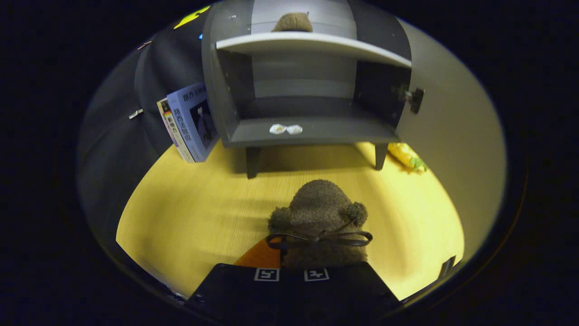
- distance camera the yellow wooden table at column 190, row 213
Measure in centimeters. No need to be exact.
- 26 cm
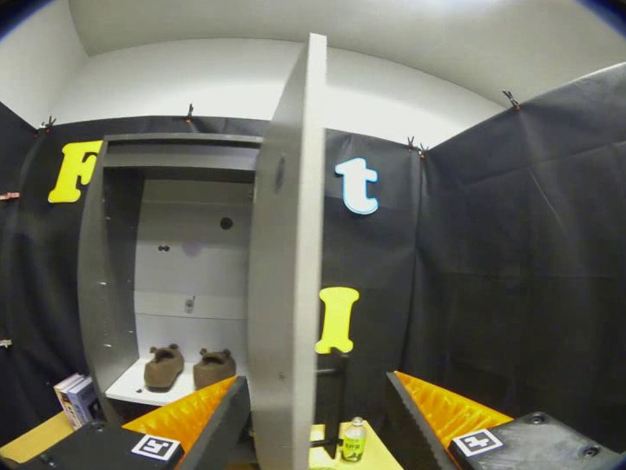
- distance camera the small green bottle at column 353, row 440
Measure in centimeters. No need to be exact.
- 55 cm
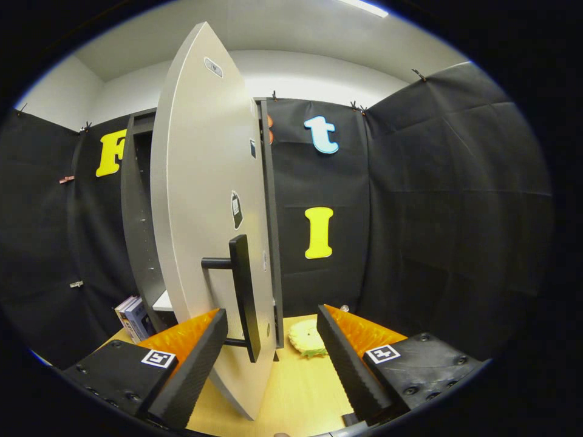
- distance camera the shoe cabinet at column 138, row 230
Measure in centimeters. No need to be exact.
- 41 cm
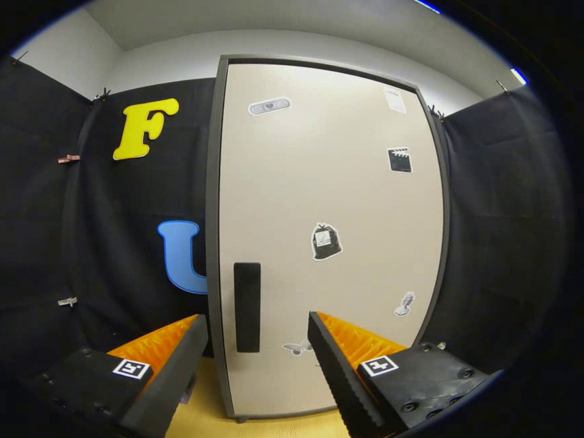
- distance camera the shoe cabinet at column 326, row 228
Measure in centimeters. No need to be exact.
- 27 cm
